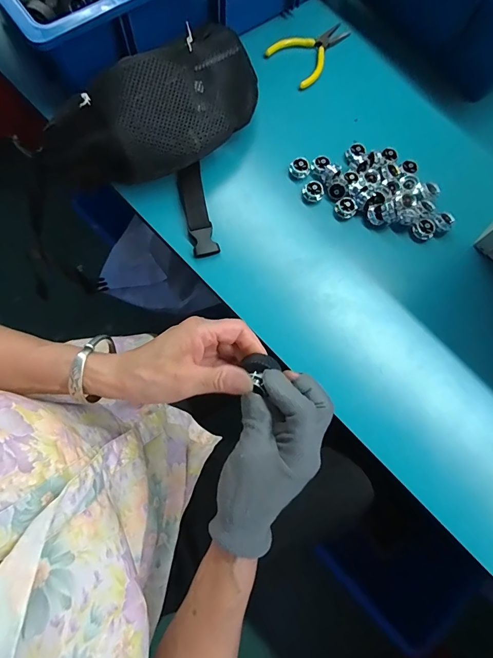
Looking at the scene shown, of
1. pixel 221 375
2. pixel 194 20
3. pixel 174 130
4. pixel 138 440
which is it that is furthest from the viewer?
pixel 194 20

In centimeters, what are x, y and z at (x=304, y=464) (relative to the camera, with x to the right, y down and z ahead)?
(4.3, 10.1, 26.3)

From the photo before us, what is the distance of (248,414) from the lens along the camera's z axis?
11.13 inches

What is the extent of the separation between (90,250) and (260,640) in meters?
1.175

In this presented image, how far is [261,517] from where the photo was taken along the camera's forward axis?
0.264m

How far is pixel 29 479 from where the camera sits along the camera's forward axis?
8.46 inches

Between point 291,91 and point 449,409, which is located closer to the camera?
point 449,409

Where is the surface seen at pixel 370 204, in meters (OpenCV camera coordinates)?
(0.149, -0.149, 0.425)

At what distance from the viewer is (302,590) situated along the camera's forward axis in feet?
3.204

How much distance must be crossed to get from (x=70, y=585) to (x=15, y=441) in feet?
0.297

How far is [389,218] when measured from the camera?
1.376ft

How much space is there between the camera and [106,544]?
0.244m

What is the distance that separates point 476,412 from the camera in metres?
0.381

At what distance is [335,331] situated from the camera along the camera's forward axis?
403 mm

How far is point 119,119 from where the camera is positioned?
35.7 centimetres

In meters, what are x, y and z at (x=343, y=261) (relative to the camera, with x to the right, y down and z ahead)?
(0.117, -0.081, 0.425)

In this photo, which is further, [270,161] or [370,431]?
[270,161]

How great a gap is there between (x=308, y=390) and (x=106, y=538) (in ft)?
0.603

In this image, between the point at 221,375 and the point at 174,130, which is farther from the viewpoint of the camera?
the point at 174,130

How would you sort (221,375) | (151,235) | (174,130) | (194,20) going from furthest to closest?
(151,235)
(194,20)
(174,130)
(221,375)

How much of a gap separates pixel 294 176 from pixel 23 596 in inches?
17.86

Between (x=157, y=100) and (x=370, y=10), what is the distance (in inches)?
16.25

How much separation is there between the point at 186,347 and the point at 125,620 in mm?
186
